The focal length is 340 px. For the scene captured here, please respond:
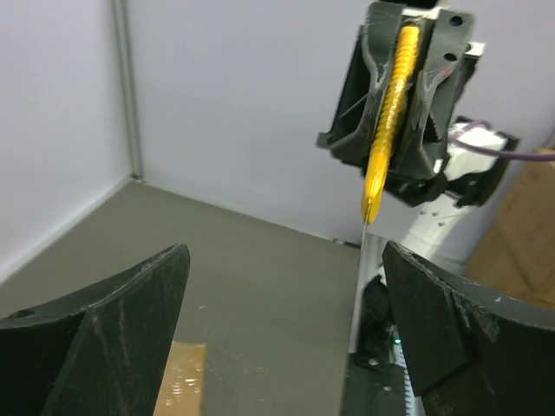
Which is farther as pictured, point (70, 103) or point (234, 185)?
point (234, 185)

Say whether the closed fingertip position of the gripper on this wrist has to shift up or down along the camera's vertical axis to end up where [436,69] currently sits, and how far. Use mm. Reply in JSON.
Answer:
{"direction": "up", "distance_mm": 92}

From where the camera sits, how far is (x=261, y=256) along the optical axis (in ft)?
2.798

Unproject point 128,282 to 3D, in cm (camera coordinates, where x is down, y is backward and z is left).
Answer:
(2.2, -9.9, 4.5)

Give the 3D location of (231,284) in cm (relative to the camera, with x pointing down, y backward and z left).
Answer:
(17.3, -76.7, 11.5)

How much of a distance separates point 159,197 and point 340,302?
0.587 meters

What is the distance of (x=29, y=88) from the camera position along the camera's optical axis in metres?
0.666

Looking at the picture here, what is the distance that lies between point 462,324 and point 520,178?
78.8 centimetres

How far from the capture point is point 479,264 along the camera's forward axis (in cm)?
82.2

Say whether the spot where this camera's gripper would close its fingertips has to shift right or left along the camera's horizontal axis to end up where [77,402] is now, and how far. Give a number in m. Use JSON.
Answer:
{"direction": "left", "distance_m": 0.047}

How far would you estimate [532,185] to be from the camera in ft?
2.208

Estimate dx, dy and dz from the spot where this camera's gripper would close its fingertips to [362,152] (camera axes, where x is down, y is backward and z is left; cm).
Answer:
(-4.9, -3.2, -4.2)

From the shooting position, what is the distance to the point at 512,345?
0.064 m

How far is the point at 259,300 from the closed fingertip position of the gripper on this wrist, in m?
0.623

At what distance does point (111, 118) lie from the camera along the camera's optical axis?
90.6 centimetres

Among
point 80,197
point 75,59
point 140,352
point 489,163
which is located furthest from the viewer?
point 80,197

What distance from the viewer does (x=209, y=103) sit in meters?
0.876

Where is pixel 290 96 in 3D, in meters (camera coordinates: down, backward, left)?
(-0.266, -0.804, -0.021)

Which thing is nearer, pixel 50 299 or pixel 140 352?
pixel 140 352

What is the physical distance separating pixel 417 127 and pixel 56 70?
81.7 cm

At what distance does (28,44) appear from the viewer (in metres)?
0.637

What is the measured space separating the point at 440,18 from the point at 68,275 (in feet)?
2.630

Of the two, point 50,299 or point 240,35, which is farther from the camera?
point 240,35

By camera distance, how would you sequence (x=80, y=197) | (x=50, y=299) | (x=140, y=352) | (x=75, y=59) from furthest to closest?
(x=80, y=197) → (x=75, y=59) → (x=50, y=299) → (x=140, y=352)

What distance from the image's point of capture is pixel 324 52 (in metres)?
0.731

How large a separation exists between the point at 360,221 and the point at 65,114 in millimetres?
771

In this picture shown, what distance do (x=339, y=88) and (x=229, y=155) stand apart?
35.2cm
